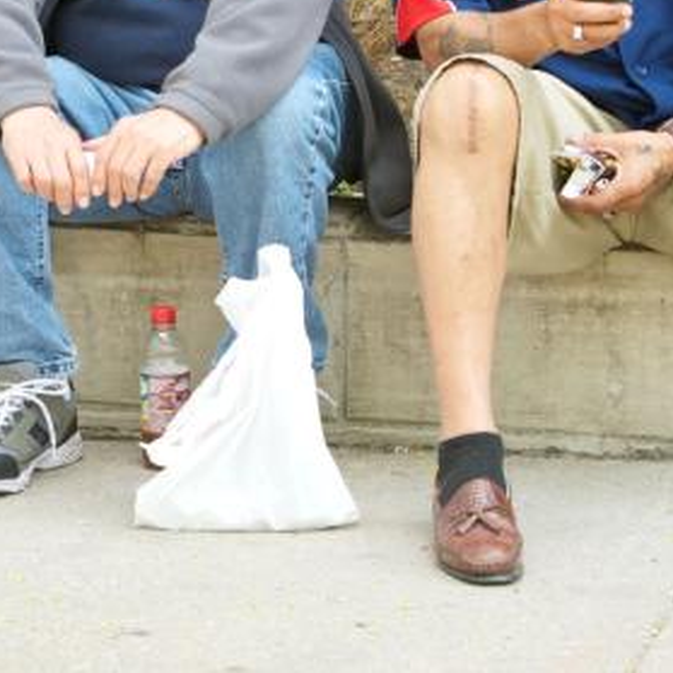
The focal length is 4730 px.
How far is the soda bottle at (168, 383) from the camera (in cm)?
836.2
